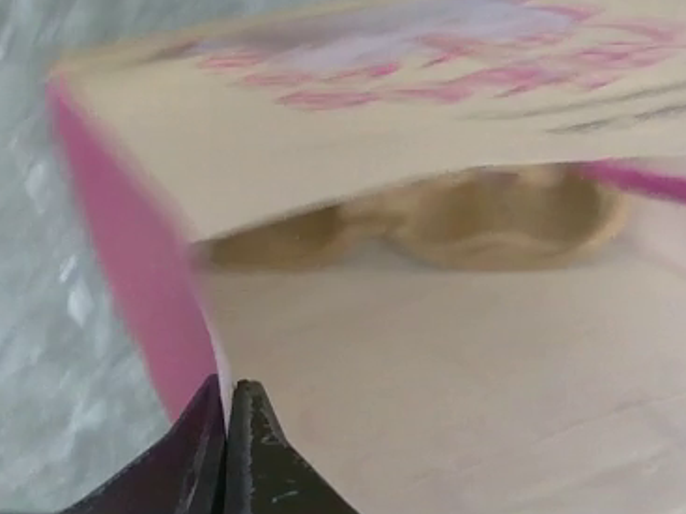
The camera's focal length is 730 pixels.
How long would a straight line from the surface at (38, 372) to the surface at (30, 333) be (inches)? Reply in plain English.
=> As the crow flies, the surface at (38, 372) to the surface at (30, 333) is 0.9 inches.
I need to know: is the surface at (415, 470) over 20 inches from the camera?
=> No.
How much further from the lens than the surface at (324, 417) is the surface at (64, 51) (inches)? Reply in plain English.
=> The camera's distance to the surface at (64, 51) is greater than its distance to the surface at (324, 417) by 5.4 inches.
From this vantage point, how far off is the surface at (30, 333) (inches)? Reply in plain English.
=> Measured from the camera, the surface at (30, 333) is 15.2 inches away.
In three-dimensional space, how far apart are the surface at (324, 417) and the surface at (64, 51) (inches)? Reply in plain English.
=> The straight-line distance between the surface at (324, 417) and the surface at (64, 51) is 10.1 inches.
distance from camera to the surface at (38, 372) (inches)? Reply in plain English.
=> The surface at (38, 372) appears at a camera distance of 15.4 inches.
